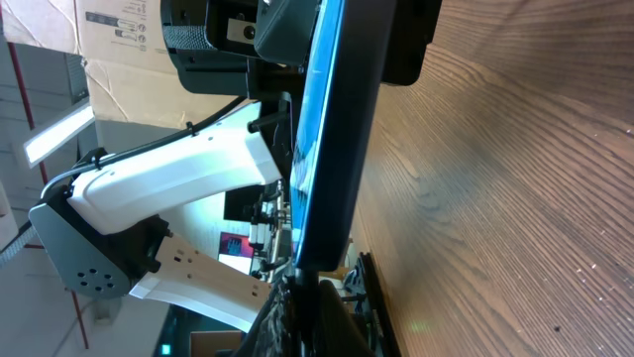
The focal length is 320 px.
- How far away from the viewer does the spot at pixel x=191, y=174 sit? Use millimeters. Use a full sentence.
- Measured from the camera, the spot at pixel x=191, y=174 is 267 mm away.
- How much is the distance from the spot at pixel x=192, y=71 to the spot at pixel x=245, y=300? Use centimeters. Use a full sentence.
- The distance separating the spot at pixel x=192, y=71 and the spot at pixel x=245, y=300 is roughly 27.5 cm.
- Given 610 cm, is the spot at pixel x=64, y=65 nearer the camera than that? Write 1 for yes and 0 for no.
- 1
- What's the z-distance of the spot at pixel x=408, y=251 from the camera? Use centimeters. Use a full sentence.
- The z-distance from the camera to the spot at pixel x=408, y=251 is 46.0 cm.
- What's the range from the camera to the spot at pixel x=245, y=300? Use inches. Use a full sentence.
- From the viewpoint of this photo, the spot at pixel x=245, y=300 is 15.2 in away.
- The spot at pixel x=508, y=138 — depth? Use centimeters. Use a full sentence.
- The spot at pixel x=508, y=138 sits 29.6 cm from the camera.
